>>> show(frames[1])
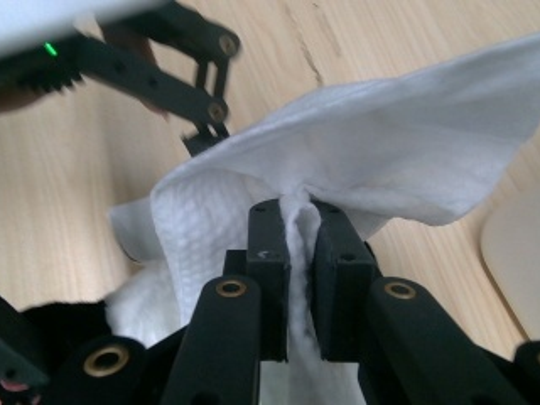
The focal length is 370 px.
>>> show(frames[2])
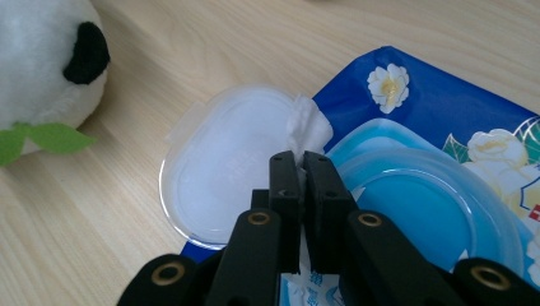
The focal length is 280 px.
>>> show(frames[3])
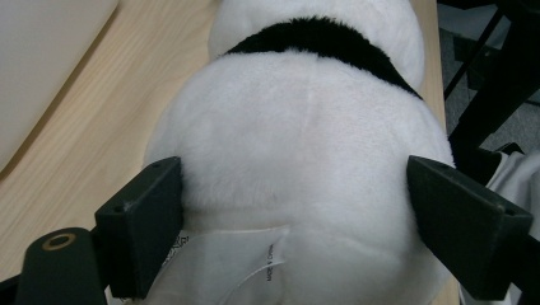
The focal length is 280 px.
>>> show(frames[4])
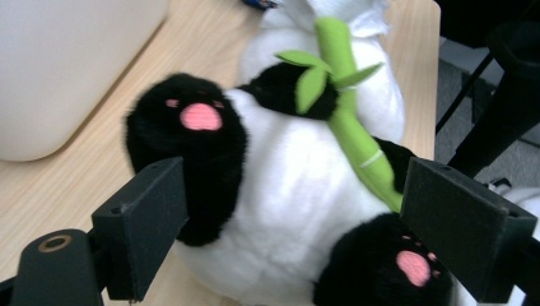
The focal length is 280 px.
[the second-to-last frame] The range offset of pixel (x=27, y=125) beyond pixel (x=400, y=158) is 0.108 metres.
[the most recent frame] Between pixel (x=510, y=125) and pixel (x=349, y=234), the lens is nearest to pixel (x=349, y=234).
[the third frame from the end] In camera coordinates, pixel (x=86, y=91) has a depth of 0.173 metres.
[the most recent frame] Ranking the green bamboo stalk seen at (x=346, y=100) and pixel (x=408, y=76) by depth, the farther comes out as pixel (x=408, y=76).
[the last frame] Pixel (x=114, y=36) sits 0.248 metres from the camera.
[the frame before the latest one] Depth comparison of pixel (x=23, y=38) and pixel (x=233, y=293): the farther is pixel (x=23, y=38).
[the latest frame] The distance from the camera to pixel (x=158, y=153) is 0.114 metres.
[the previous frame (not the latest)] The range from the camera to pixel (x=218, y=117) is 0.093 metres.
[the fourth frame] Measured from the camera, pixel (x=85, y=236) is 0.060 metres away.
